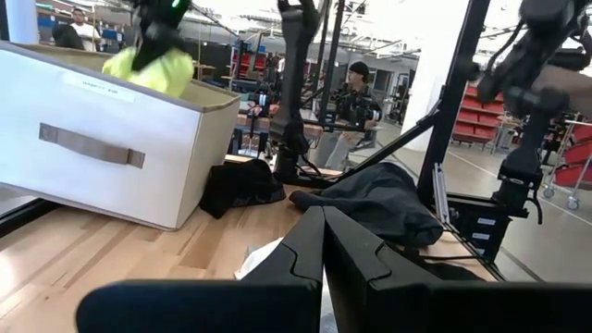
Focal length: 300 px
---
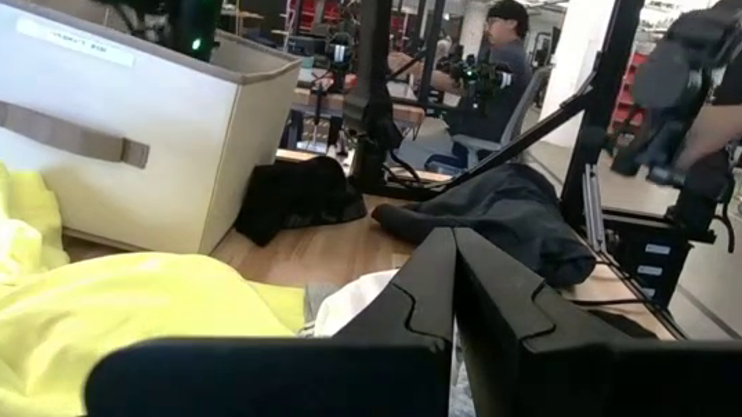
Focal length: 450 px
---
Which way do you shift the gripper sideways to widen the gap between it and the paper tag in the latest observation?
right
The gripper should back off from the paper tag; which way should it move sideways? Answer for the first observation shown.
right
